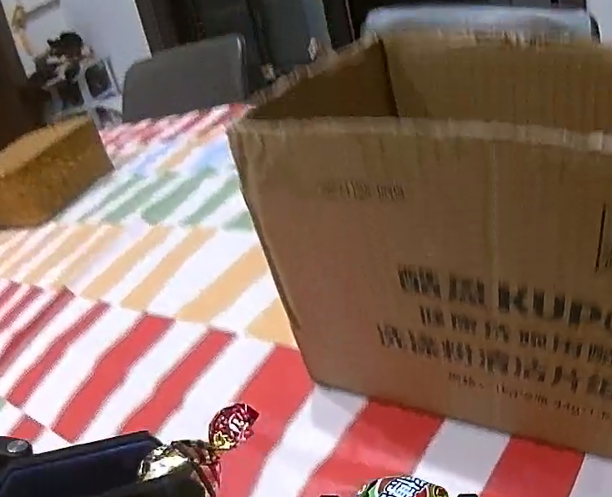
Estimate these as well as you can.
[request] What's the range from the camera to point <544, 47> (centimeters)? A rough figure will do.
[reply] ~24 centimeters
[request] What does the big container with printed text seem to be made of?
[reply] It seems to be made of brown corrugated cardboard.
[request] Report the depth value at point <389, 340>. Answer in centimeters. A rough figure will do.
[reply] ~22 centimeters
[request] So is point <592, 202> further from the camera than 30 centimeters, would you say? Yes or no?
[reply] no
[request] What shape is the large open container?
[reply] A rectangular box
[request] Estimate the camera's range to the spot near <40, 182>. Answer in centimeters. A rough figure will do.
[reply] ~64 centimeters
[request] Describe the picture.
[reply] An open box with printed lettering stands on a colourful striped tablecloth, with shiny wrapped candies in the foreground, a smaller brown block-like object to the left and chairs behind the table.
